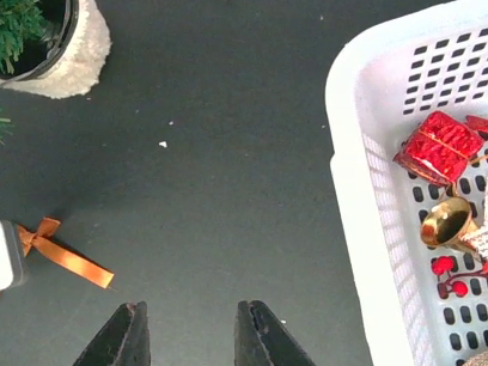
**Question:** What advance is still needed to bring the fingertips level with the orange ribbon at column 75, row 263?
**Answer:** roughly 23.4 cm

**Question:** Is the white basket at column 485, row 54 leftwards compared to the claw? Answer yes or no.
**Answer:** no

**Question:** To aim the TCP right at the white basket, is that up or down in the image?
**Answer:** up

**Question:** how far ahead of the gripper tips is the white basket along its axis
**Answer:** roughly 18.4 cm

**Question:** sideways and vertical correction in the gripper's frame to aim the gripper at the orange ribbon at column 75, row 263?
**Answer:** left 9.0 cm / down 16.7 cm

